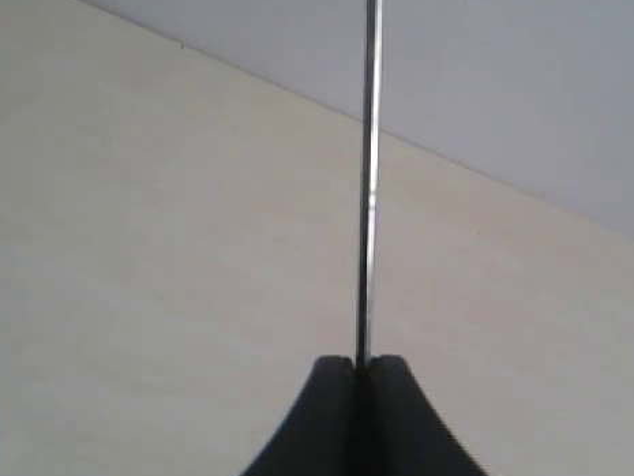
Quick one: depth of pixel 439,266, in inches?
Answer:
The estimated depth of pixel 439,266 from the camera is 14.9 in.
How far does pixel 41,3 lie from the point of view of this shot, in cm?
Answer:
Measured from the camera, pixel 41,3 is 40.6 cm away.
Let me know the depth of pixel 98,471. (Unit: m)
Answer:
The depth of pixel 98,471 is 0.295 m.
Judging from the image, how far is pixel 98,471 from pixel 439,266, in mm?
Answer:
The vector from pixel 98,471 to pixel 439,266 has a length of 200 mm.
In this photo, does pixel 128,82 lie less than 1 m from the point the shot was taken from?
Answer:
Yes
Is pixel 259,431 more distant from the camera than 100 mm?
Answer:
Yes
